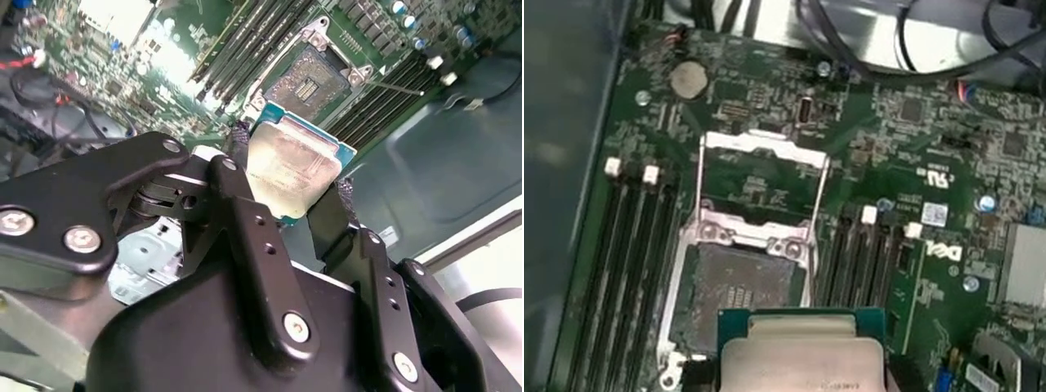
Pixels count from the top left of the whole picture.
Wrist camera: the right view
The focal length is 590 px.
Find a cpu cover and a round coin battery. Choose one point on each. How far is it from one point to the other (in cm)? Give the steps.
Cpu cover: at (764, 139), depth ≈ 31.8 cm
Round coin battery: at (687, 79), depth ≈ 31.8 cm
Gap across the image ≈ 5.3 cm
Depth gap = 31.8 − 31.8 = 0.0 cm
Distance = √(gap across the image² + depth gap²) = √(5.3² + 0.0²) = 5.3 cm
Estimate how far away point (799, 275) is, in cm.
31.1
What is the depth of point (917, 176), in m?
0.319
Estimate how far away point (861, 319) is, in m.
0.161
